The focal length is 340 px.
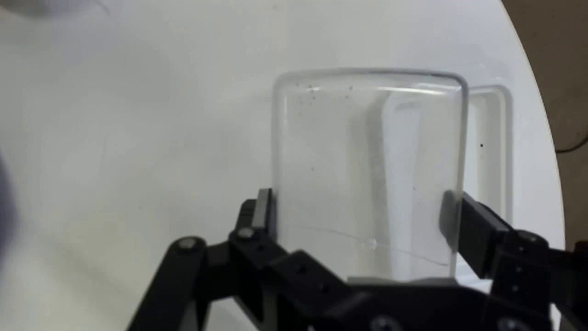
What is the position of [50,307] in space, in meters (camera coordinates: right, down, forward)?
(-0.194, 0.111, 0.267)

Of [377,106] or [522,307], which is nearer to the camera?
[522,307]

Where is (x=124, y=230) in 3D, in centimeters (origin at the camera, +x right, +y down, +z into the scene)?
(-13.2, 4.9, 26.0)

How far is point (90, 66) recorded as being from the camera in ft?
0.779

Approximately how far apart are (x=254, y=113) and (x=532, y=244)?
189mm

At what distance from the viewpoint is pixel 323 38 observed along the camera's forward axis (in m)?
0.247

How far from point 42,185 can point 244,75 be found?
0.170m

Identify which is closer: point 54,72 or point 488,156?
point 54,72

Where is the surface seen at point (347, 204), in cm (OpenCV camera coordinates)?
(3.2, 2.4, 21.0)

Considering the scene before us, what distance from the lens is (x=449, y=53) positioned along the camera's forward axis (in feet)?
0.835

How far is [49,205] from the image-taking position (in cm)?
25.3

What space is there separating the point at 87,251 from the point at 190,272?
21.2 cm

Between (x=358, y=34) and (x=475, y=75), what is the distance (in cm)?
9.6

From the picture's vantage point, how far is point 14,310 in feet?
0.871

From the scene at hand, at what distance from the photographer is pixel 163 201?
25.9 cm

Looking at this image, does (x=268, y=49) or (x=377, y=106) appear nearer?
(x=377, y=106)

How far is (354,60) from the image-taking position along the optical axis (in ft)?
0.823

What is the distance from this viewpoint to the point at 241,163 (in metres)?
0.259

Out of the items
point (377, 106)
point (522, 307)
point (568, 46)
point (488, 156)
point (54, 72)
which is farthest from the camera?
point (568, 46)

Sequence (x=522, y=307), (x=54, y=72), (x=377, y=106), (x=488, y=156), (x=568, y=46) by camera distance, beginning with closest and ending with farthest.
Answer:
(x=522, y=307)
(x=377, y=106)
(x=54, y=72)
(x=488, y=156)
(x=568, y=46)

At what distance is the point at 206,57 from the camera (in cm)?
24.2

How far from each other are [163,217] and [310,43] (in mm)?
172

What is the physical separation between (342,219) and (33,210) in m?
0.229
